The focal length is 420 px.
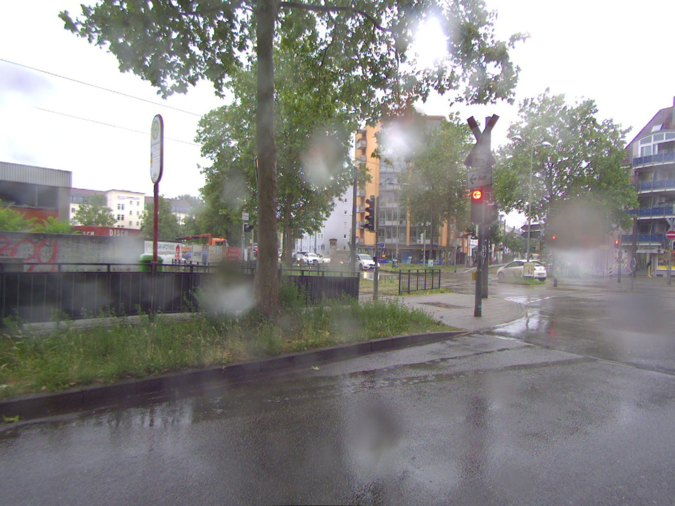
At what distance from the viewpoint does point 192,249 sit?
2805 centimetres

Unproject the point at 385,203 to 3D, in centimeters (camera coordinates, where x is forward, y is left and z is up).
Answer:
(6751, -776, 761)

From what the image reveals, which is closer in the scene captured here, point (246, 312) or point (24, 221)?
point (246, 312)

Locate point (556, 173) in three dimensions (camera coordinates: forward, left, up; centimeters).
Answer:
(3765, -1931, 678)

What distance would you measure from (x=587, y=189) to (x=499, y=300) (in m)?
28.4

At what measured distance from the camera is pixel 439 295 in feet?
50.2

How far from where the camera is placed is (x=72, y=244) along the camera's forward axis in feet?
52.3

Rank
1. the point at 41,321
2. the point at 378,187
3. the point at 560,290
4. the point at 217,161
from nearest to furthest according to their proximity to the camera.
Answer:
the point at 41,321
the point at 560,290
the point at 217,161
the point at 378,187

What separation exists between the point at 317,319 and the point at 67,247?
1339 centimetres

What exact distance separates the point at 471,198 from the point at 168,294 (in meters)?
7.64

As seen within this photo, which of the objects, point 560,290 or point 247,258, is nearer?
point 247,258

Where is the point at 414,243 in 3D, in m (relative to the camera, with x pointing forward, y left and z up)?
(67.49, -12.25, 1.49)

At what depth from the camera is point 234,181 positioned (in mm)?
30542

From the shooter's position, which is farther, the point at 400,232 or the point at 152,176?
the point at 400,232

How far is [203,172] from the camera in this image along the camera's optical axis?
1031 inches

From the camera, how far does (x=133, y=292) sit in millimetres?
6995

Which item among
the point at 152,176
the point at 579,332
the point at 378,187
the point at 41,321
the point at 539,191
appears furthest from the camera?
the point at 378,187

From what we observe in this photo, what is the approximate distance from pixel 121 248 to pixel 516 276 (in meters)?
22.4

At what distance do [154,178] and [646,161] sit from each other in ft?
179

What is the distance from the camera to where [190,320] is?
6650 mm

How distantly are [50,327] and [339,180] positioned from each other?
29371 millimetres

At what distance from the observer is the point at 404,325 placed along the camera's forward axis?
822 cm

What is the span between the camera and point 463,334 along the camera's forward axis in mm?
8135
